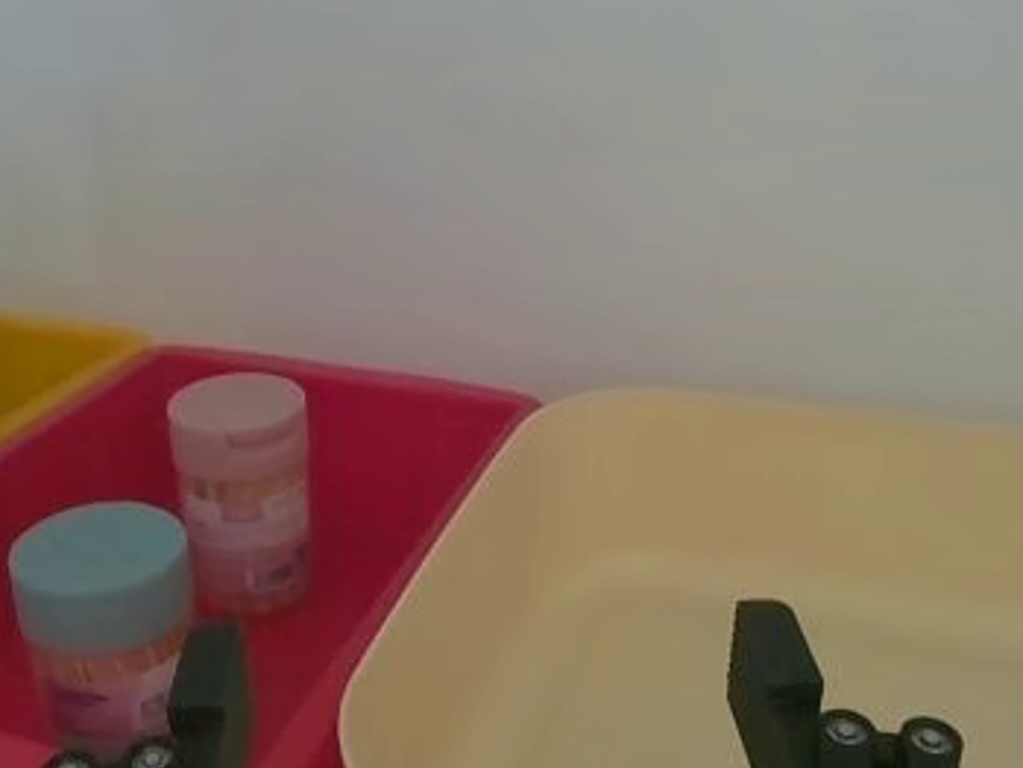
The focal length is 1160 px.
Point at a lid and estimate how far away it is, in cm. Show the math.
Position in the image: (104, 570)
Edges: (12, 590), (186, 565)
Size in pixels = √((186 - 12)² + (590 - 565)²) = 176 px
Physical size ≈ 4.6 cm
Depth = focal length · physical size / size in pixels = 1160 · 4.6 / 176 = 30.3 cm
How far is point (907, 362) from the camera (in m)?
0.455
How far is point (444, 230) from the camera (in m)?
0.498
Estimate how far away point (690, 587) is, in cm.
44.2
